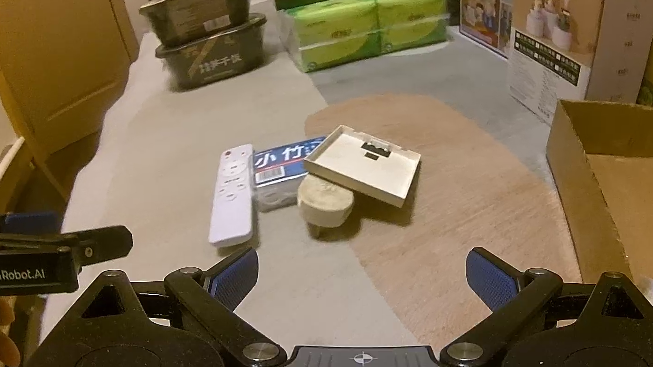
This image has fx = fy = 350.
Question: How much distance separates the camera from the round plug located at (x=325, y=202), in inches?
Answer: 10.3 inches

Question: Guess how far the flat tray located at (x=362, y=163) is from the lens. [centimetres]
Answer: 30.9 centimetres

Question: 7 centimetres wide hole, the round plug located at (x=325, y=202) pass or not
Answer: yes

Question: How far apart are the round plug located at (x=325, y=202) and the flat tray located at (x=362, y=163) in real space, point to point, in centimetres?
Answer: 6.3 centimetres

